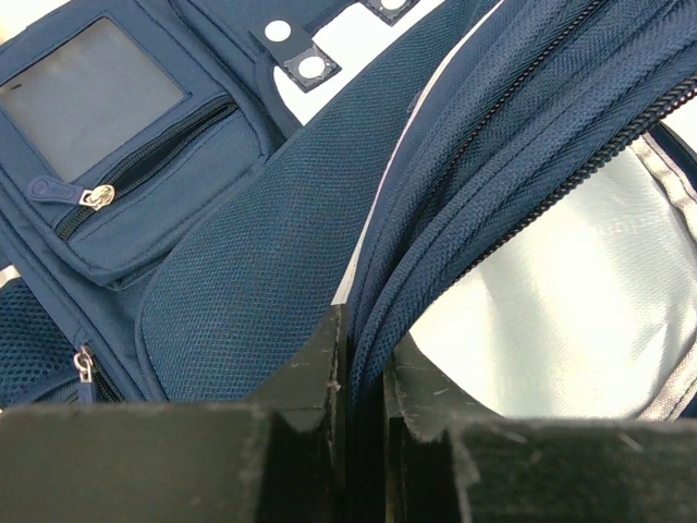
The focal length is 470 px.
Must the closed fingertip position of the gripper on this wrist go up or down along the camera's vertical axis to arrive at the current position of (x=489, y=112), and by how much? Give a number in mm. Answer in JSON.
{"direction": "up", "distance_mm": 51}

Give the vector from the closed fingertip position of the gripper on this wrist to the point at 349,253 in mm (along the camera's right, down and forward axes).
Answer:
(-5, -23, 52)

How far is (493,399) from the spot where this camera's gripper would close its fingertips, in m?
0.091

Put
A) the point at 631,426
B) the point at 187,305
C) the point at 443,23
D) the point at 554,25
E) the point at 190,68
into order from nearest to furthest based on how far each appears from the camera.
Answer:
the point at 631,426 < the point at 554,25 < the point at 187,305 < the point at 443,23 < the point at 190,68

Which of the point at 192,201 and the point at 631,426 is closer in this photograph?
the point at 631,426

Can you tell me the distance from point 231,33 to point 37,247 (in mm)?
152

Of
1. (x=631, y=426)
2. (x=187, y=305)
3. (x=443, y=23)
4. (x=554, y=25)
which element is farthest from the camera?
(x=443, y=23)

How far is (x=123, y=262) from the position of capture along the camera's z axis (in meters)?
0.224

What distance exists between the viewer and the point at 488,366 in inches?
8.25

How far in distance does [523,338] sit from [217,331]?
0.134 m

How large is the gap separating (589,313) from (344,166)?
12.9 cm

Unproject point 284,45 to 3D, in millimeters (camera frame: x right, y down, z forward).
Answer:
(-35, -118, 258)

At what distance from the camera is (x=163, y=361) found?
19.4cm

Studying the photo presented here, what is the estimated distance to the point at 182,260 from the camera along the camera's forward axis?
202 millimetres

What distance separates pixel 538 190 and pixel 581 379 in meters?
0.148

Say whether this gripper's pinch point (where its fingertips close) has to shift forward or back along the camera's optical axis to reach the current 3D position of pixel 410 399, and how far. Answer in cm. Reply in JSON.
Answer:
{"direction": "back", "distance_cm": 6.9}

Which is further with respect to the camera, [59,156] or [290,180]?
[59,156]

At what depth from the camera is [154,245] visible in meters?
0.226

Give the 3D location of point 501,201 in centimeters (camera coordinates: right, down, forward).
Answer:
(2.9, -1.2, 8.9)

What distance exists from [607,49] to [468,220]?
42 mm

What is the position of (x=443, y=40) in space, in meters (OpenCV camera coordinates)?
(0.045, -0.103, 0.218)

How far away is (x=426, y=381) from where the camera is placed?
3.48 inches

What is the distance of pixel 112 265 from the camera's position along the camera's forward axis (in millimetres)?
224

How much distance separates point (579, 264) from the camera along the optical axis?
21.4 centimetres

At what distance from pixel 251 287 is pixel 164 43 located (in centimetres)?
16.7

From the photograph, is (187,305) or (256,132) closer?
(187,305)

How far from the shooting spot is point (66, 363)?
234mm
